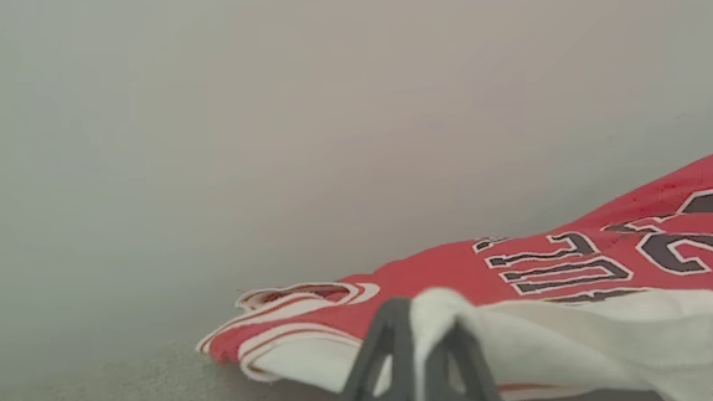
In terms of distance to the camera, between pixel [480, 222] and pixel [303, 34] the larger belongs to pixel [480, 222].
Pixel [361, 101] is at a depth of 42cm.
Looking through the camera, pixel [185, 92] is about 40cm away.
The distance from the camera to pixel [254, 190] is 44cm.
Pixel [422, 26] appears at a camera distance of 41cm.
Pixel [438, 92] is at a depth of 43cm.
